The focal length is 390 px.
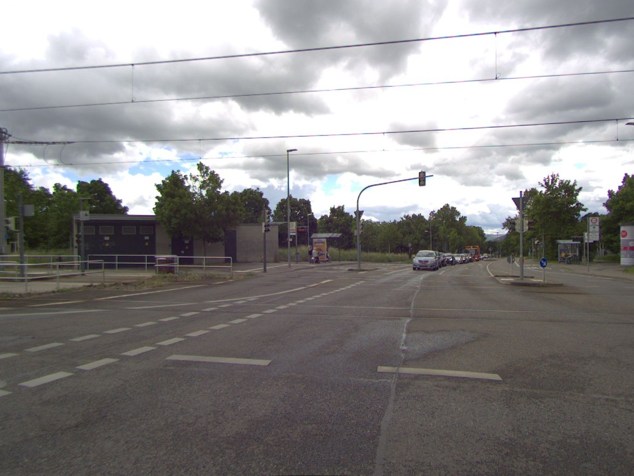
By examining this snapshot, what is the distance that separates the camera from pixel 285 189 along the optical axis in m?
60.3

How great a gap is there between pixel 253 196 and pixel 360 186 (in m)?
28.3

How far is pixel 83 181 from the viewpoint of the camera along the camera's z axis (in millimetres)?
45701

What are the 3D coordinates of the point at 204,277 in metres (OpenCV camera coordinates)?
(-5.33, 1.80, 18.38)

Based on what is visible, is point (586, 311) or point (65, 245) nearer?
point (586, 311)

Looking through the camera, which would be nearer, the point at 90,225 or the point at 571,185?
the point at 90,225

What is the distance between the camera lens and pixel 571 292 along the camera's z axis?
13409 mm

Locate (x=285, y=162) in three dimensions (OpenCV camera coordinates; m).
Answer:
(-2.20, -5.11, 27.57)

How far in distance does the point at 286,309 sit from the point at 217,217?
2193 cm

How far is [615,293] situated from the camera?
13301mm

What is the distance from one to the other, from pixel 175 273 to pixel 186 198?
7300mm

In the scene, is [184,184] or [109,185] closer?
[184,184]

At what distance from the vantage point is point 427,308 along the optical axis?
9.95 m

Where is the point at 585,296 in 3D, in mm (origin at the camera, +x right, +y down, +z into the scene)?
(8400, 1752, 12228)

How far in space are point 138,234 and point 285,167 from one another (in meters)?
12.8

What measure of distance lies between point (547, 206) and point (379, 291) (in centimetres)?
4719

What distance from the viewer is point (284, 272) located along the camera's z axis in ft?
70.1

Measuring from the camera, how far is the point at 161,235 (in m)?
31.2

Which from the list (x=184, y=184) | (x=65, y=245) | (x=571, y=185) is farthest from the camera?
(x=571, y=185)

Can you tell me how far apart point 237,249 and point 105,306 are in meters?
24.4

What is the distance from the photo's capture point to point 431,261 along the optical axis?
29854 mm

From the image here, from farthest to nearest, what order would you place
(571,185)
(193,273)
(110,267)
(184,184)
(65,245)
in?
(571,185) > (65,245) > (184,184) > (110,267) > (193,273)

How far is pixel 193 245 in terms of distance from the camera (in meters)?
32.6
